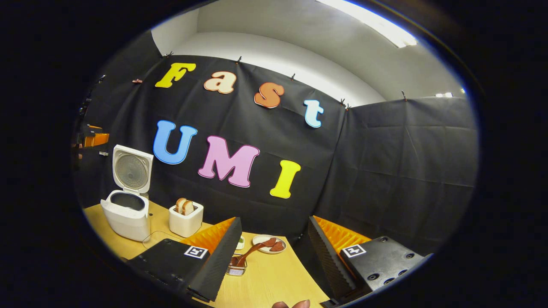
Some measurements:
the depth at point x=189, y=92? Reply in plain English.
I'd say 766 mm.
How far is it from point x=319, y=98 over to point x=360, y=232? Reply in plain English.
Around 1238 mm, point to point.
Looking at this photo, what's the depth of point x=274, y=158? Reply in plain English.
Close to 928 mm.
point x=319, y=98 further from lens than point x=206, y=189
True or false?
true
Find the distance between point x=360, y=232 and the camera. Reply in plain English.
Maybe 589 mm.
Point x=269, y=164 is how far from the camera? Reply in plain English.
917 mm or so.
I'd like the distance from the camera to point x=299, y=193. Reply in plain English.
Approximately 973 mm.
